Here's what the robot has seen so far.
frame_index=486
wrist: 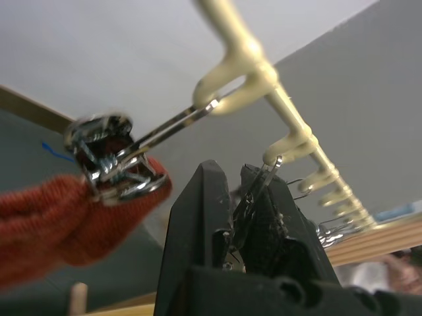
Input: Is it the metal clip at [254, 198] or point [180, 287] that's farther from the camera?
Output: The metal clip at [254, 198]
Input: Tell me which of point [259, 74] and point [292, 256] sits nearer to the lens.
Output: Point [292, 256]
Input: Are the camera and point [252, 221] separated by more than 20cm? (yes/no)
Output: No
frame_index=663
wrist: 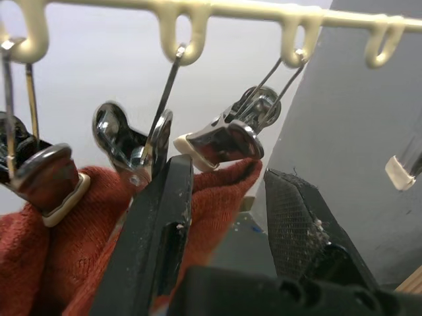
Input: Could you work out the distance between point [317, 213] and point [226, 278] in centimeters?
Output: 3.7cm
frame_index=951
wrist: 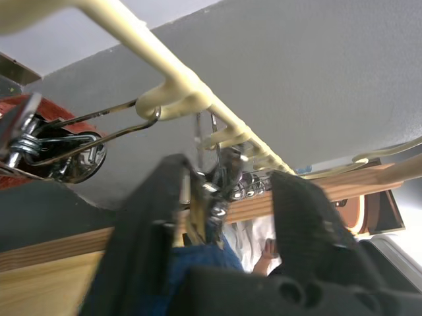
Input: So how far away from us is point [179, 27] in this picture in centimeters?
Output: 61.3cm
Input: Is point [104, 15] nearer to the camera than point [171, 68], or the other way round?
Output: Point [104, 15]
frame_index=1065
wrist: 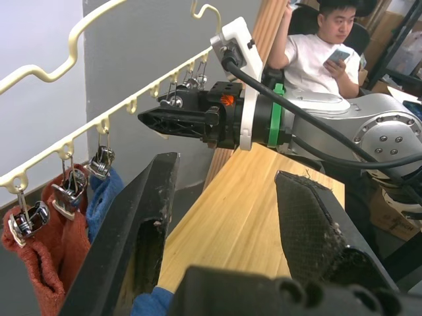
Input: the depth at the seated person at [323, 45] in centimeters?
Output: 105.4cm
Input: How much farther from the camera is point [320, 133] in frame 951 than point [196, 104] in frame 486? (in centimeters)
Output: 48.8cm
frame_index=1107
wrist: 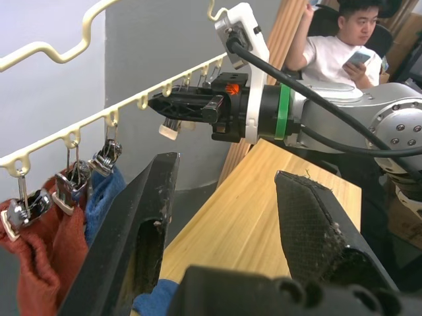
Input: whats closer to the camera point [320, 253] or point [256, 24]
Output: Point [320, 253]
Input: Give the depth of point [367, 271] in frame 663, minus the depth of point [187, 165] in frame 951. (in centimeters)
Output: -3.8cm
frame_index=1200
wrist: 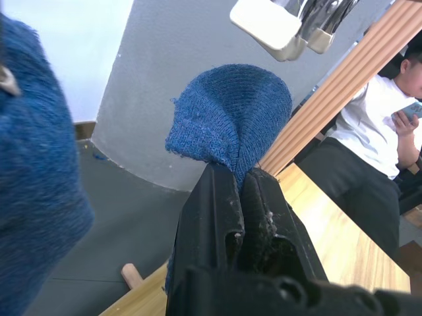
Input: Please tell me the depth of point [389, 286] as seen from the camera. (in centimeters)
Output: 33.9cm
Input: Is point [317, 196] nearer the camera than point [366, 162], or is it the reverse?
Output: Point [317, 196]
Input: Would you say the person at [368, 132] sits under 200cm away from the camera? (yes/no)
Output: Yes
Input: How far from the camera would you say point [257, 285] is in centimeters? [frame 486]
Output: 5.0cm
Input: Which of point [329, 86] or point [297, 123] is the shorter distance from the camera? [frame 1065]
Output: Point [297, 123]
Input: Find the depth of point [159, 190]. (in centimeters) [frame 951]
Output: 7.6cm
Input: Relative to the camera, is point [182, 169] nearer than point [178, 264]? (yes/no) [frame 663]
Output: No
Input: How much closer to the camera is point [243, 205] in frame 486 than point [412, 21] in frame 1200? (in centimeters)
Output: 22.0cm
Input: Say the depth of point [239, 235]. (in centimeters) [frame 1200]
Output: 6.3cm
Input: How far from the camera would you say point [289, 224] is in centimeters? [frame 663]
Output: 7.9cm
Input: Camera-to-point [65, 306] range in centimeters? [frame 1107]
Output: 4.7cm
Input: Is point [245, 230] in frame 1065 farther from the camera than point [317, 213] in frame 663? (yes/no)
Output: Yes
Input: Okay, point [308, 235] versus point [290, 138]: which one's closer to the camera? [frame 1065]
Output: Point [308, 235]
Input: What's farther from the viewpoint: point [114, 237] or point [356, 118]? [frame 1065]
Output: Point [356, 118]
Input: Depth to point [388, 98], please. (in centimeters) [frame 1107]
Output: 21.1cm
